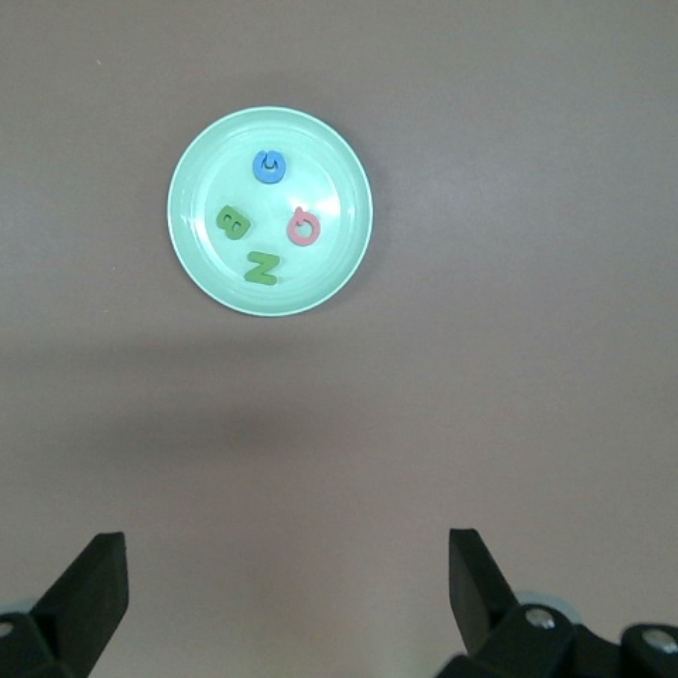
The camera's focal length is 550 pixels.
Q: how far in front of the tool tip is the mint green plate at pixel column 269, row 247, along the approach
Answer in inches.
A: 15.8 in
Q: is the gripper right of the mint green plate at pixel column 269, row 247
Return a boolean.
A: true
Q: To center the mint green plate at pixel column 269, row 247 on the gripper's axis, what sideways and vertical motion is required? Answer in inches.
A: 1.6 in left and 4.3 in up
